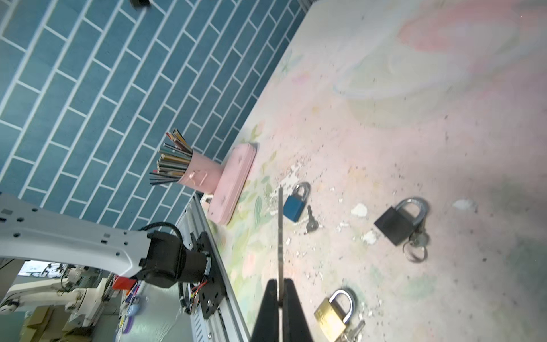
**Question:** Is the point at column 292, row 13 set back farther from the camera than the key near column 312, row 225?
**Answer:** yes

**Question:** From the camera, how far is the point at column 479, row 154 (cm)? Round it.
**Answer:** 19 cm

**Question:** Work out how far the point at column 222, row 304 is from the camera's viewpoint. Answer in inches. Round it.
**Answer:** 15 in

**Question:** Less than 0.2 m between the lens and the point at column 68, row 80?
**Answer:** no

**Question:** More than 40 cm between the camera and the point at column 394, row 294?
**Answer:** no

